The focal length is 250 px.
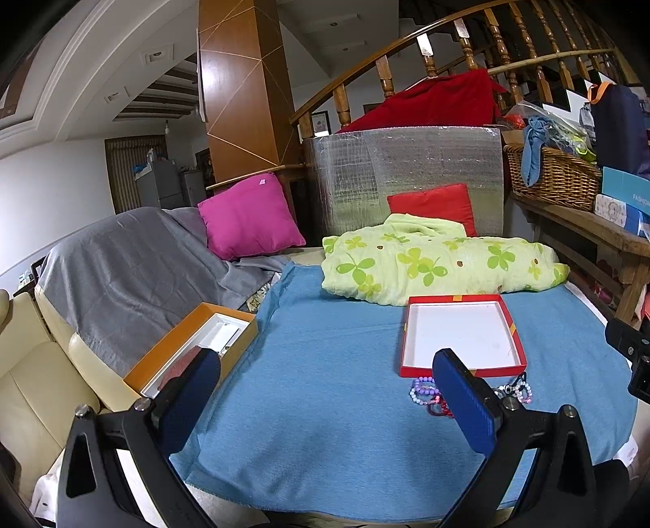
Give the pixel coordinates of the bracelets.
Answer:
[425, 392]

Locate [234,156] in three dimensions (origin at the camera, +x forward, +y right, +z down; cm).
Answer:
(106.0, -44.5, -60.0)

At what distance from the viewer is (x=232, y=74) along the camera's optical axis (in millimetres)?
872

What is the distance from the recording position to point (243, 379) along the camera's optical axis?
1.686 ft

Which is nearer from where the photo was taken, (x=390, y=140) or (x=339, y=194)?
(x=390, y=140)

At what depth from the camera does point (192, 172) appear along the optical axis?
4.263m

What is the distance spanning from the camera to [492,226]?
41.50 inches

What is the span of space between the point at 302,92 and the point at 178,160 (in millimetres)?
2870

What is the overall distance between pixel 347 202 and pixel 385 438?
1.138 metres

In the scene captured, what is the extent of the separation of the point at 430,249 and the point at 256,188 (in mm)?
731

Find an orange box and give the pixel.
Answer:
(191, 349)

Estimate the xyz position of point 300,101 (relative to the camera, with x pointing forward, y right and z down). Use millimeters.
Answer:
(3914, -479, -3423)

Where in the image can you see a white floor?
(459, 335)

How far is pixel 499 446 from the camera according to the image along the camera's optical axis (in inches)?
1.79

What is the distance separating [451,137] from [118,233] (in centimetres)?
143.5

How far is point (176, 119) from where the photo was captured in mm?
3767

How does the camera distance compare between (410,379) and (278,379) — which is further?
(278,379)

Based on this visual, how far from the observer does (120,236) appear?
1.976 ft

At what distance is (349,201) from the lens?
1259 mm

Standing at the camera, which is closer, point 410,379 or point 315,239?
point 410,379
